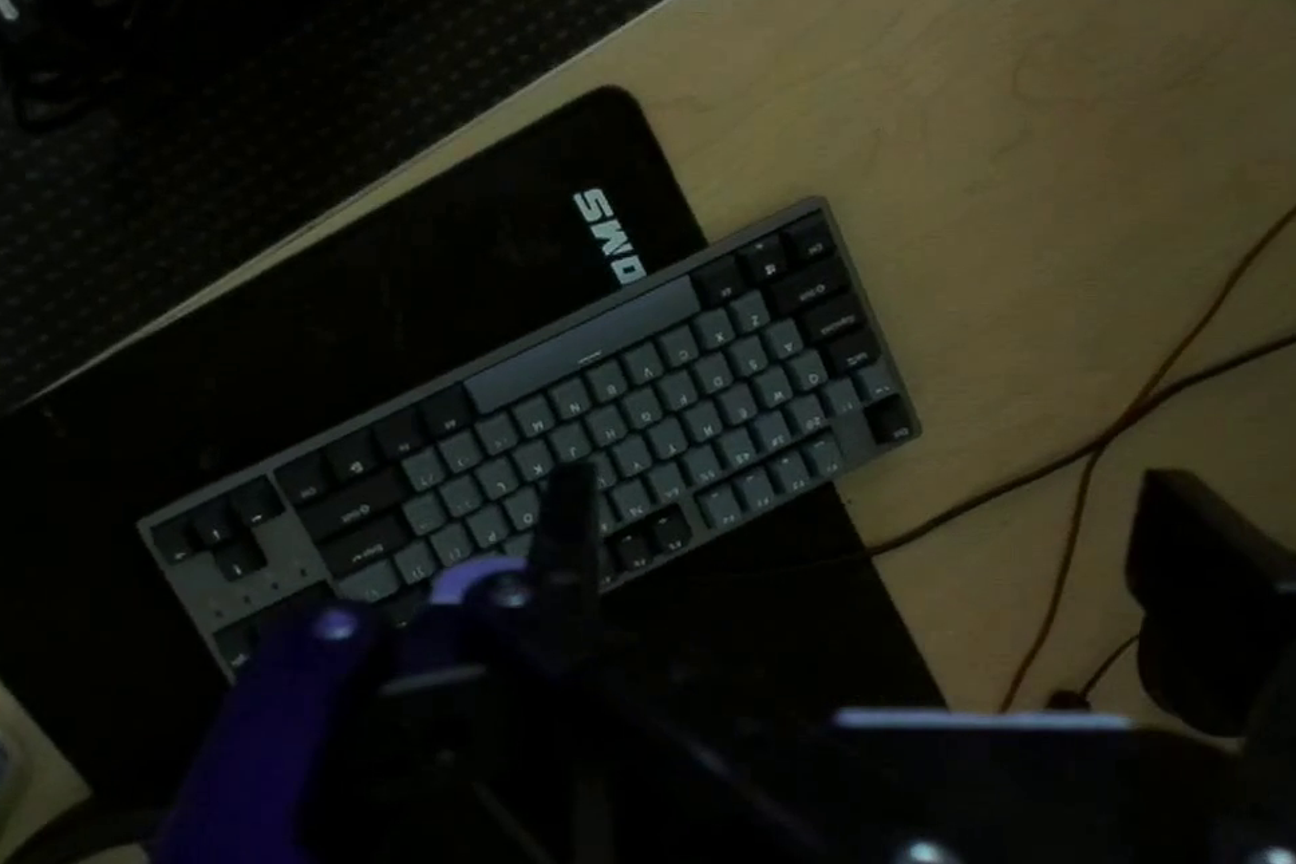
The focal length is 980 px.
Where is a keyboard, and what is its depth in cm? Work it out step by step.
Position in the image: (710, 386)
Edge pixels: (203, 636), (871, 317)
Size in the image = √((871 − 203)² + (636 − 317)²) = 740 px
True size ≈ 35.1 cm
Distance from the camera = focal length × true size / size in the image = 980 × 35.1 / 740 = 46.5 cm
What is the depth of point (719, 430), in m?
0.47
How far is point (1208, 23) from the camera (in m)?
0.51
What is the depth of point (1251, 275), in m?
0.55
